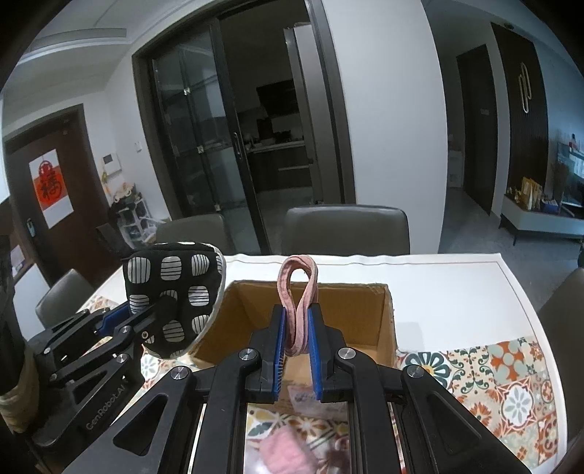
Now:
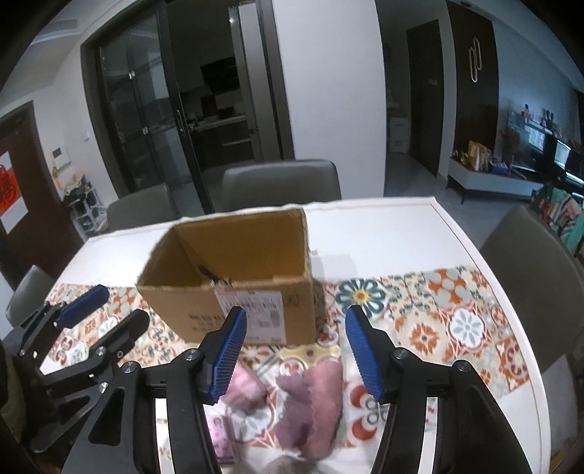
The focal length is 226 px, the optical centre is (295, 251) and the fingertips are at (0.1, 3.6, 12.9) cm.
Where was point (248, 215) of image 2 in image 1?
[323, 285]
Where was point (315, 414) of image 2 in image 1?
out of view
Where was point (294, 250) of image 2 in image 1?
[372, 326]
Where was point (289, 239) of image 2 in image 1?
[368, 314]
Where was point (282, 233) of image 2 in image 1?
[360, 307]
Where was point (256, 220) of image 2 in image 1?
[332, 290]
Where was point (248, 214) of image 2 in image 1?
[323, 283]
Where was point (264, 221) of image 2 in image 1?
[341, 293]
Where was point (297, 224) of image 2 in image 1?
[379, 301]
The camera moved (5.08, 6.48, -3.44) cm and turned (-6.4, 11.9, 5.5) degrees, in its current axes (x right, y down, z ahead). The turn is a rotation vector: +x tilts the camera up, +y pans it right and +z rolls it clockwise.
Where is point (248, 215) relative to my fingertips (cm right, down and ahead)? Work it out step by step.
Same point in image 1: (323, 285)
Lens distortion: small
Without the rotation = (323, 285) rotated by (6.4, -11.9, -5.5) degrees = (278, 259)
Disparity in y = 259 - 215 = 44 px
Pixels from centre = 259 - 251 = 8 px
Depth = (focal length * move down - pixels from centre * move ahead) / disparity = (226 * 6.48 - 8 * (-3.44)) / 44 = (1464.48 - (-27.52)) / 44 = 1492 / 44 = 33.9 cm
Right of the camera ~ -7.2 cm
Down from the camera ~ -5.5 cm
Offset = (right, down, depth) - fingertips = (-7.2, -5.5, 33.9) - (0.1, 3.6, 12.9) = (-7.3, -9.1, 21.0) cm
Is that point where the fingertips would close? no
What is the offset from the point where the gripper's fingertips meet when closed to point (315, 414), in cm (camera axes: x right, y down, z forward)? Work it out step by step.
Same point in image 1: out of view, so can't triangulate
Estimated depth ~ 20.9 cm
Right of the camera ~ 2.3 cm
Down from the camera ~ 18.8 cm
Offset = (right, down, depth) - fingertips = (2.3, 18.8, 20.9) - (0.1, 3.6, 12.9) = (2.2, 15.2, 8.0) cm
Is that point where the fingertips would close? no
